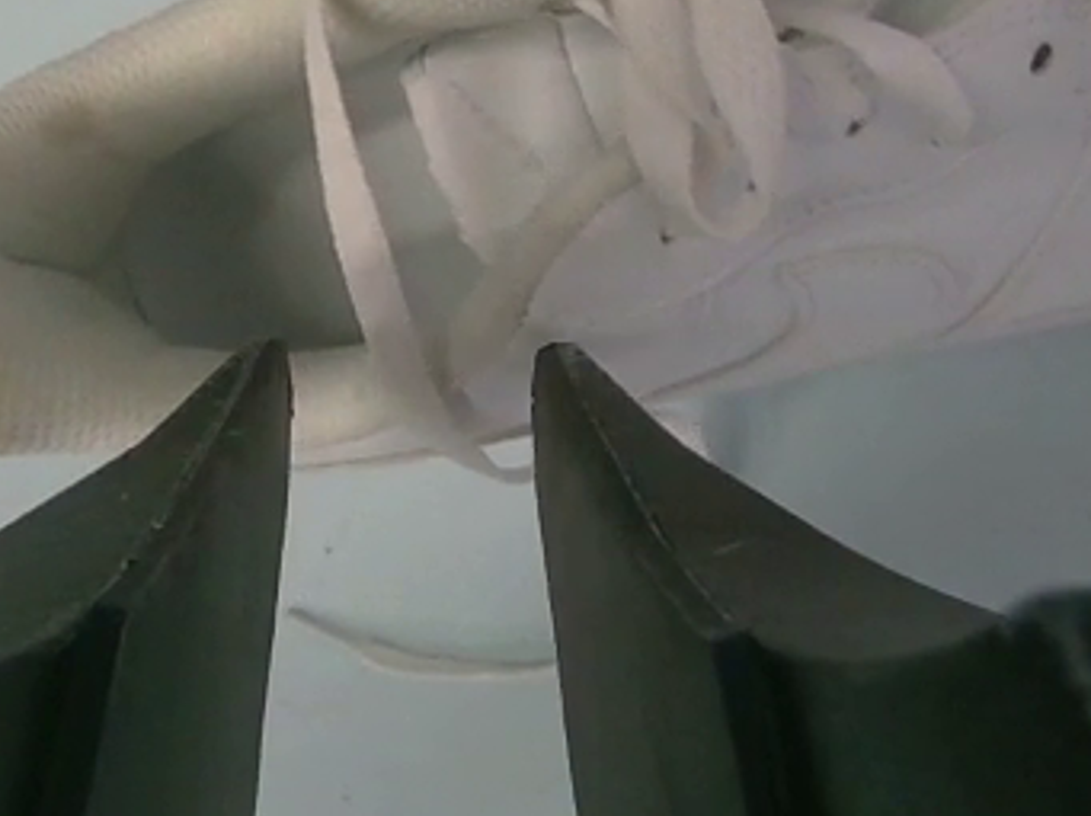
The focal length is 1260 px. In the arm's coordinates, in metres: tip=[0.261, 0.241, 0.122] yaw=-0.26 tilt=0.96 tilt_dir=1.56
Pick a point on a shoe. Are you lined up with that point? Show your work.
Shoe: pixel (1012, 24)
Where the gripper would land if lowered vertically: (441, 358)
Offset right in the picture ≈ 0.068 m
Offset up in the picture ≈ 0.041 m
Picture right, in the arm's axes = (cos(yaw), sin(yaw)) = (cos(-0.26), sin(-0.26)) = (0.966, -0.257)
Picture up, in the arm's axes = (-sin(yaw), cos(yaw)) = (0.257, 0.966)
Move = offset right × picture right + offset up × picture up = 0.068 × (0.966, -0.257) + 0.041 × (0.257, 0.966) = (0.076, 0.022) m
Target = tip + move = (0.261, 0.241) + (0.076, 0.022) = (0.337, 0.263) m
Length of the move = √(0.076² + 0.022²) = 0.079 m
Lined up (within 0.02 m)? 0.079 ≥ 0.02, so no
